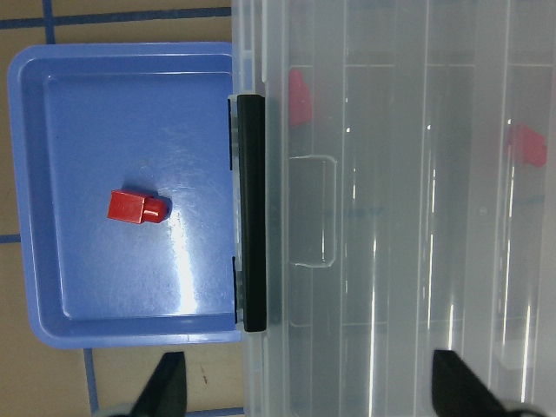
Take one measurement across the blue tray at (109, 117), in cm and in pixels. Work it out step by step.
True span ≈ 33.1 cm
Opposite edges: (119, 44), (127, 344)
Span in pixels = √((127 - 119)² + (344 - 44)²) = 300 px
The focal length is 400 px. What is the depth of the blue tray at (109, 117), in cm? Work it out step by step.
Depth = focal length × true span / span in pixels = 400 × 33.1 / 300 = 44.1 cm
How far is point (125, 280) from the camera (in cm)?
47.5
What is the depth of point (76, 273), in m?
0.471
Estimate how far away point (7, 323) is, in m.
0.475
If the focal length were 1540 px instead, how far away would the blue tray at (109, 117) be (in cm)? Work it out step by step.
Depth = focal length × true span / span in pixels = 1540 × 33.1 / 300 = 169.9 cm
